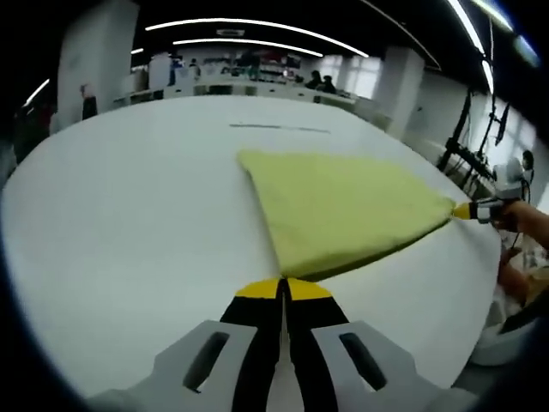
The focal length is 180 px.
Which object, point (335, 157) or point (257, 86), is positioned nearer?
point (335, 157)

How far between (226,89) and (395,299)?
5112mm

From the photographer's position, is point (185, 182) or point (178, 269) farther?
point (185, 182)

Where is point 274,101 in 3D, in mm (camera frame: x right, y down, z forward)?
(-34, -474, 776)

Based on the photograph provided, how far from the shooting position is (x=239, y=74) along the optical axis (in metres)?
4.848

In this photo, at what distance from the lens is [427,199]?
0.835 feet

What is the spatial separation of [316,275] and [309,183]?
0.124 meters

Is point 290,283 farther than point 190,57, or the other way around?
point 190,57

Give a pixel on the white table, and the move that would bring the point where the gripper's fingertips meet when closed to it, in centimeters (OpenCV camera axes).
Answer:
[128,223], offset (-15.3, -2.8, 1.0)

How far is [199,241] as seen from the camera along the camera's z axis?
14.2cm

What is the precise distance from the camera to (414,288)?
12.9cm

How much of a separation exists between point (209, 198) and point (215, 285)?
0.099 m

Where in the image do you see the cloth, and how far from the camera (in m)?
(343, 210), 0.190 m

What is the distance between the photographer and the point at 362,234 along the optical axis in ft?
0.538

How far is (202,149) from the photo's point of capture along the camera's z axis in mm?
274

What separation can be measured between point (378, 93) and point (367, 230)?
4.955 meters

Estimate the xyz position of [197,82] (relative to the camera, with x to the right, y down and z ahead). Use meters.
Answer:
(-1.030, -1.446, 1.703)

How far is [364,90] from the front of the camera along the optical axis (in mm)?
4103

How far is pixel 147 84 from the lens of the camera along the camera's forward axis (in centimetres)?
143.8
